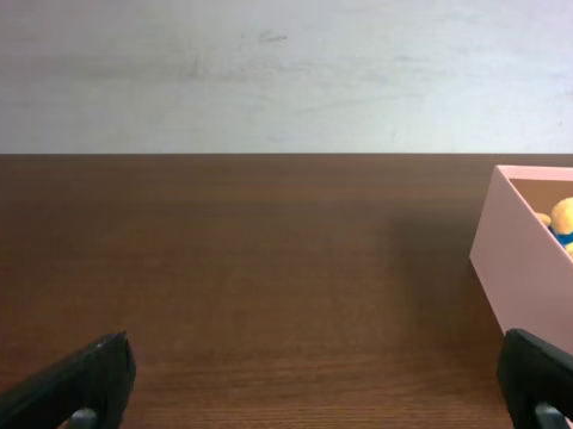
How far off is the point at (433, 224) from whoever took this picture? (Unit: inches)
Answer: 17.2
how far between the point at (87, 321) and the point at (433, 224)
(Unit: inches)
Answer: 14.1
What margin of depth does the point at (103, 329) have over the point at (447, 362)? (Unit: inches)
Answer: 1.7
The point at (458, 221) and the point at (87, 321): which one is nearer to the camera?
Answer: point at (87, 321)
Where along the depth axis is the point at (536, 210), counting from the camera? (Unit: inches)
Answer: 13.4
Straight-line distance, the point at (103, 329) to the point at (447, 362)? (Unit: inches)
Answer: 10.7
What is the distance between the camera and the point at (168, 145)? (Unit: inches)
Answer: 24.5
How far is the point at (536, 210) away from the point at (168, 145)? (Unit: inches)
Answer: 20.2
